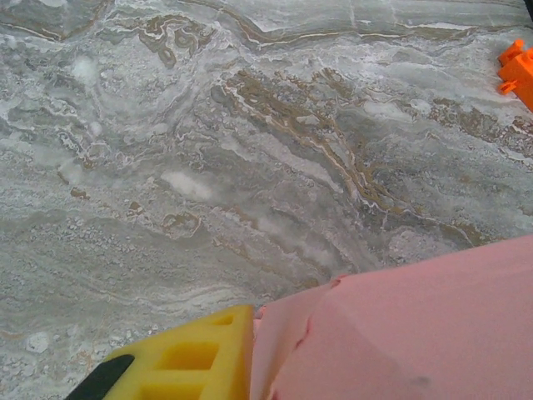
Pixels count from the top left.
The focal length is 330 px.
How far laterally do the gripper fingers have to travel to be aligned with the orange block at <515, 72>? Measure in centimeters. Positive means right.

19.6

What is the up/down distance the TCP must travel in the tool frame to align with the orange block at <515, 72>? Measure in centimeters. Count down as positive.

-5.2

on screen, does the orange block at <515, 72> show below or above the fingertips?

above

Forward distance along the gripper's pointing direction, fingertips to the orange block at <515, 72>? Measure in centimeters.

21.7

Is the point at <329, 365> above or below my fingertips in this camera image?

below

